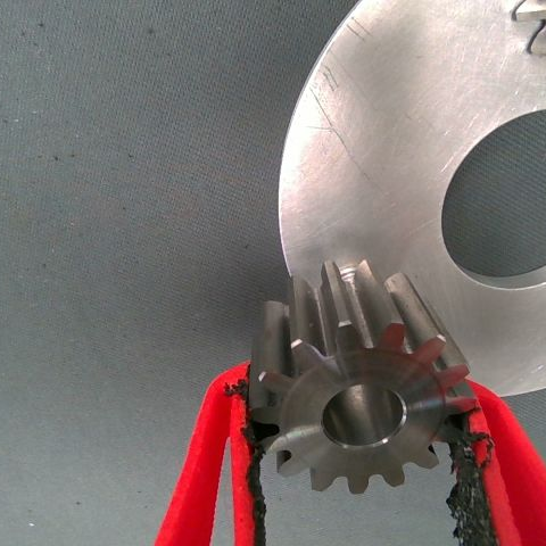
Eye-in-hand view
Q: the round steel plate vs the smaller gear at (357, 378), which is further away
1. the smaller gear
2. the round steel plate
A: 2
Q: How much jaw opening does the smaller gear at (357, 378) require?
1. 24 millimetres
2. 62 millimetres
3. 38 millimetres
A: 3
